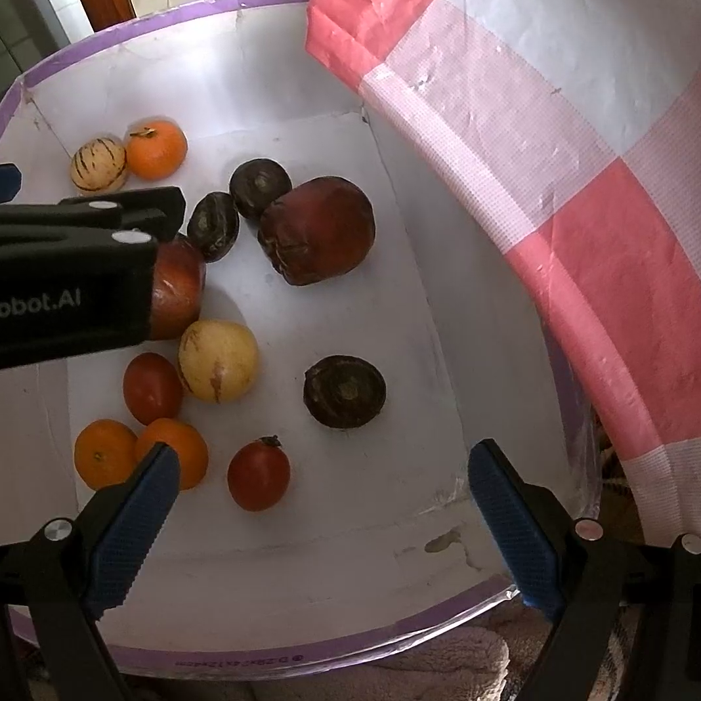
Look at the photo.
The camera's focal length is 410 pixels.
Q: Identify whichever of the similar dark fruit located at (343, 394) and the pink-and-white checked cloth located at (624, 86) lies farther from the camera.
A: similar dark fruit
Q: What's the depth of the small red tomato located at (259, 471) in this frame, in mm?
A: 189
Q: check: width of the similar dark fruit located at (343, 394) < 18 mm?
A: no
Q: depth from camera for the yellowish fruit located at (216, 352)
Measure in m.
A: 0.187
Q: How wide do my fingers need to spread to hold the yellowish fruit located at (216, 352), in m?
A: 0.039
